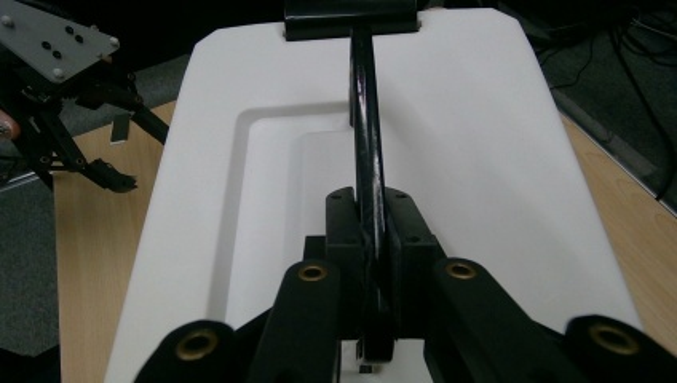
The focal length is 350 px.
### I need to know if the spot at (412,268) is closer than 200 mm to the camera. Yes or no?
Yes.

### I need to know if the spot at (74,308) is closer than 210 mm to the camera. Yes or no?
No.

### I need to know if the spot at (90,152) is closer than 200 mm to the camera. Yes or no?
No.

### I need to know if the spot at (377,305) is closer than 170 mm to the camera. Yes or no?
Yes.

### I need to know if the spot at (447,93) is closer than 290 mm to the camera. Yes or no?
Yes.

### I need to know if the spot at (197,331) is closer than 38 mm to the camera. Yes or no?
No.

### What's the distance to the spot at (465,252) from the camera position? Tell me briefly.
About 142 mm.

